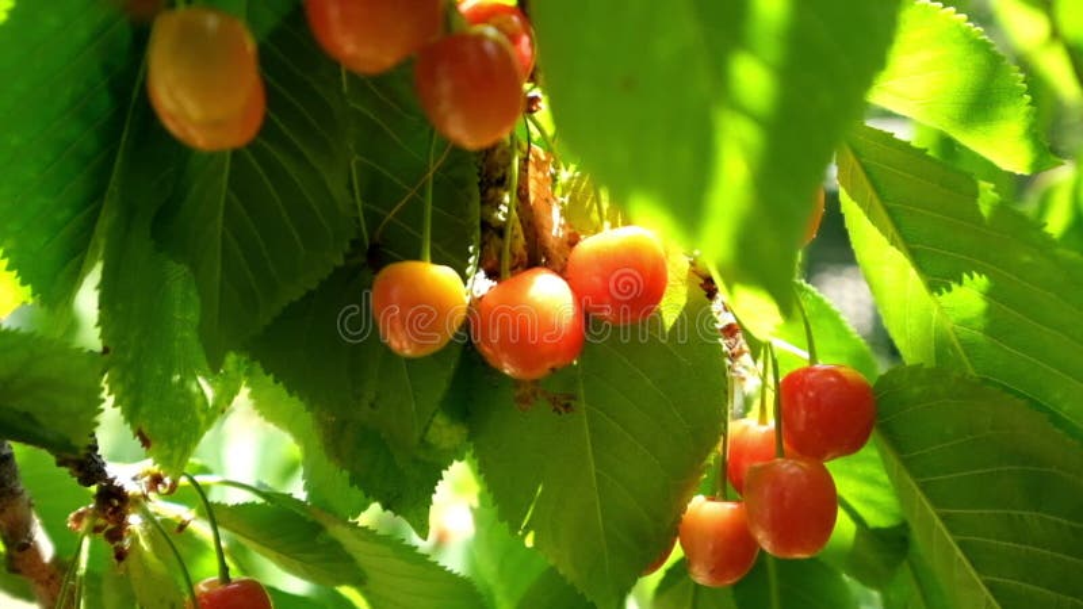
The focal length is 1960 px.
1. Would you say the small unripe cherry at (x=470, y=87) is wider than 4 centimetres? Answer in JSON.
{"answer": false}
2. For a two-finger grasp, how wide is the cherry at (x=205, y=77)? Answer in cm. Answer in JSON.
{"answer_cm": 1.8}
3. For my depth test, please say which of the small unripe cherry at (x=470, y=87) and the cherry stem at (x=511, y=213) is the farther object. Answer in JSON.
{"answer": "cherry stem"}
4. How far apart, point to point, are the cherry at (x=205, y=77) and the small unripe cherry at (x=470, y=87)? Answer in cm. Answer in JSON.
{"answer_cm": 4.2}
